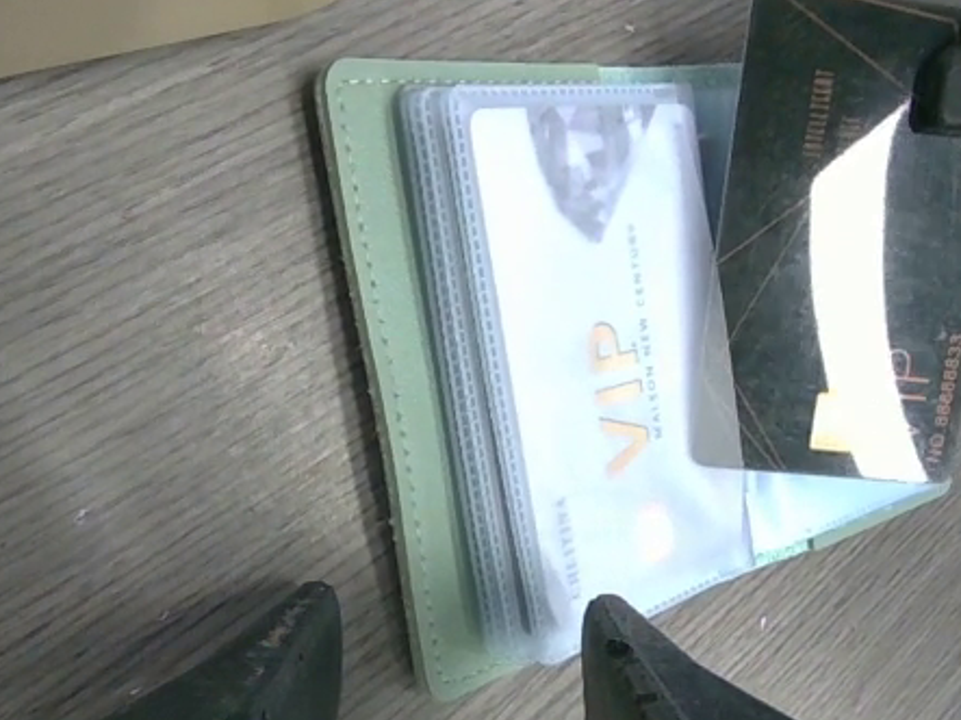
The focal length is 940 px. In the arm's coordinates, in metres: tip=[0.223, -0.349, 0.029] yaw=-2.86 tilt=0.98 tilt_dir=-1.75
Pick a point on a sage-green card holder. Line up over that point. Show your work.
Sage-green card holder: pixel (361, 85)
Spot straight below the gripper: (428, 603)
Offset right in the picture ≈ -0.013 m
Offset up in the picture ≈ 0.083 m
Picture right, in the arm's axes = (cos(yaw), sin(yaw)) = (cos(-2.86), sin(-2.86)) = (-0.961, -0.278)
Picture up, in the arm's axes = (-sin(yaw), cos(yaw)) = (0.278, -0.961)
Move = offset right * picture right + offset up * picture up = -0.013 * (-0.961, -0.278) + 0.083 * (0.278, -0.961) = (0.036, -0.076) m
Goal = tip + move = (0.223, -0.349) + (0.036, -0.076) = (0.259, -0.425) m
Length of the move = sqrt(0.036^2 + (-0.076)^2) = 0.084 m
Lined up already (within 0.02 m)? 0.084 >= 0.02, so no
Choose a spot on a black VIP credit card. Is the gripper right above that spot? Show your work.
Black VIP credit card: pixel (860, 200)
Spot straight below the gripper: (428, 603)
Offset right in the picture ≈ 0.076 m
Offset up in the picture ≈ 0.072 m
Picture right, in the arm's axes = (cos(yaw), sin(yaw)) = (cos(-2.86), sin(-2.86)) = (-0.961, -0.278)
Picture up, in the arm's axes = (-sin(yaw), cos(yaw)) = (0.278, -0.961)
Move = offset right * picture right + offset up * picture up = 0.076 * (-0.961, -0.278) + 0.072 * (0.278, -0.961) = (-0.053, -0.090) m
Goal = tip + move = (0.223, -0.349) + (-0.053, -0.090) = (0.170, -0.439) m
Length of the move = sqrt((-0.053)^2 + (-0.090)^2) = 0.104 m
Lined up (within 0.02 m)? 0.104 >= 0.02, so no
